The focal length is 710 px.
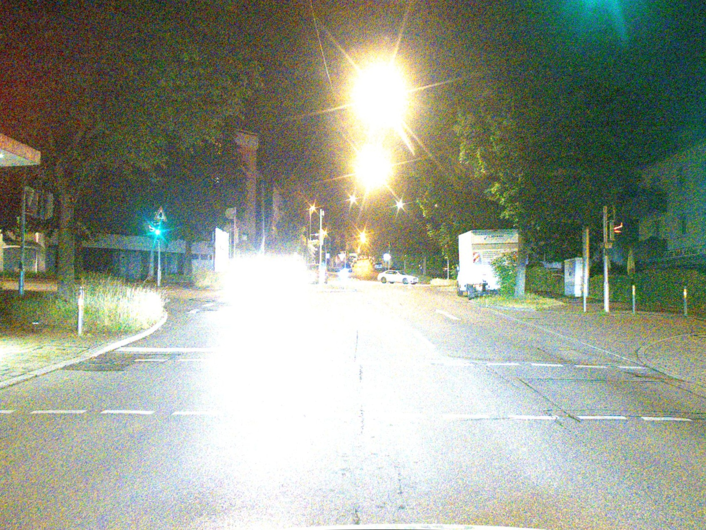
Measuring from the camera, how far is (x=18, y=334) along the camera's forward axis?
553 inches

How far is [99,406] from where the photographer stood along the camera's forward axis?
7811 millimetres

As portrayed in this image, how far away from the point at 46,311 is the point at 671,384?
13.3 metres

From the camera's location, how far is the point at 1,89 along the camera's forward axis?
15.6 metres

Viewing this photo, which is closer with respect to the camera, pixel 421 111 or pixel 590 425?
pixel 590 425

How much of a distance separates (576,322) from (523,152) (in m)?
9.75

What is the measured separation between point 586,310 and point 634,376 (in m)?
13.6

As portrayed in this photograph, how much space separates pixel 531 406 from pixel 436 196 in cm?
3591

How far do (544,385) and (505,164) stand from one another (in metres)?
18.6

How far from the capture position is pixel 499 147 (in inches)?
1025

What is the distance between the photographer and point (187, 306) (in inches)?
952

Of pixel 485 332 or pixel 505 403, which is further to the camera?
pixel 485 332

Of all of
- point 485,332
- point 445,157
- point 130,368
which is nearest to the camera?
point 130,368

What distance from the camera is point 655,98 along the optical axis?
2679 cm

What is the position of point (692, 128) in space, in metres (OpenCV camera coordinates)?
(21.56, -8.28, 44.45)

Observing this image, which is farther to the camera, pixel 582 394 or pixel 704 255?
pixel 704 255

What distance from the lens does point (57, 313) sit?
1610cm

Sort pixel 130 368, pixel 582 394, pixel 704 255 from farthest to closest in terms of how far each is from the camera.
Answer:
pixel 704 255 > pixel 130 368 > pixel 582 394

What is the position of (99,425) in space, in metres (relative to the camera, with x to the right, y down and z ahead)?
(-2.40, 1.45, 6.86)

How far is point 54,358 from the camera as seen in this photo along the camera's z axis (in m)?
11.1

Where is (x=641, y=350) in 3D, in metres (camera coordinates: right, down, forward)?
(5.40, 1.52, 13.13)

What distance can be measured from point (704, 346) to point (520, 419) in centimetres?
748

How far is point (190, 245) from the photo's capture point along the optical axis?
51.2 m
